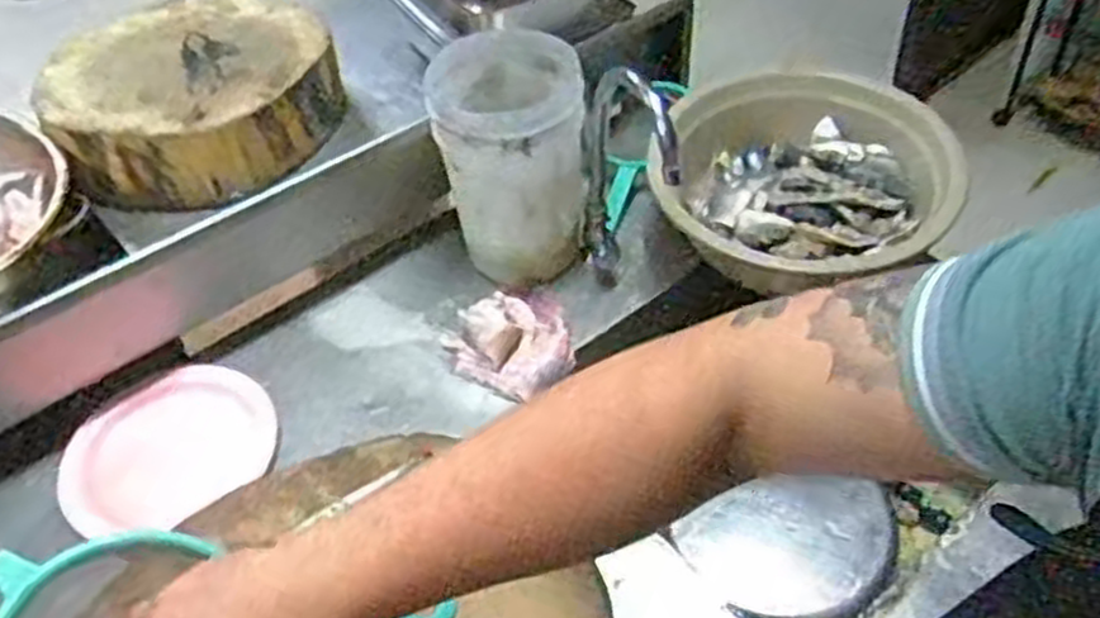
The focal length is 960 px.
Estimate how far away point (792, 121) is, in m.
1.067
